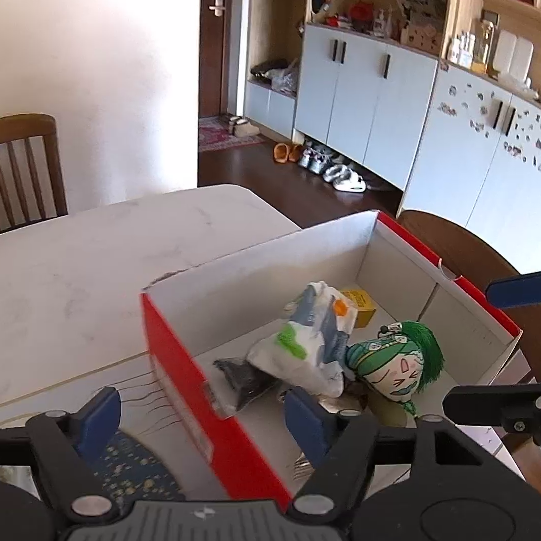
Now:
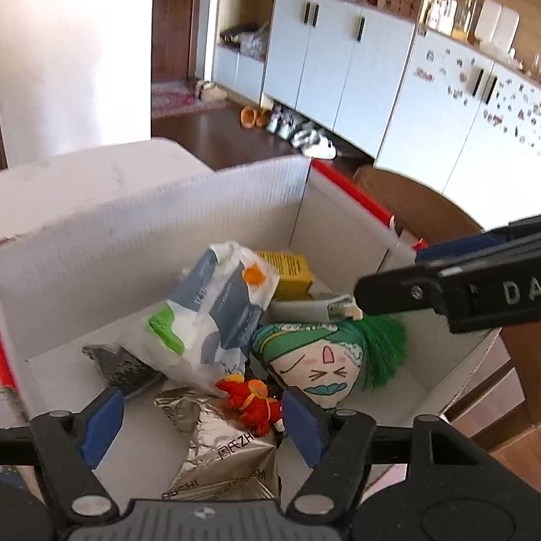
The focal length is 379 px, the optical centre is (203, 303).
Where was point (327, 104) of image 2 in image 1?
[357, 139]
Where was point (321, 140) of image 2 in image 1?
[352, 174]
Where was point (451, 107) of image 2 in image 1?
[473, 139]
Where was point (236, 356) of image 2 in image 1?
[336, 366]
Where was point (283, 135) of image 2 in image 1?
[315, 170]
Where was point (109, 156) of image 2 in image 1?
[192, 200]
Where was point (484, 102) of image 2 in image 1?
[504, 133]
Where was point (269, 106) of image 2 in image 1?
[301, 141]
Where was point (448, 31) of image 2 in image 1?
[468, 65]
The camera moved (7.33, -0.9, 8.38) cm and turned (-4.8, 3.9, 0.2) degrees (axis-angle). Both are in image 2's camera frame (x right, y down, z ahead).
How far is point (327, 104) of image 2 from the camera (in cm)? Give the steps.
Same point in image 1: (357, 139)
Lens distortion: too large to triangulate
Depth by eye ≈ 191.6 cm
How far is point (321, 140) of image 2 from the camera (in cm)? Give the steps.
Same point in image 1: (352, 174)
Lens distortion: too large to triangulate
Depth by eye ≈ 205.0 cm
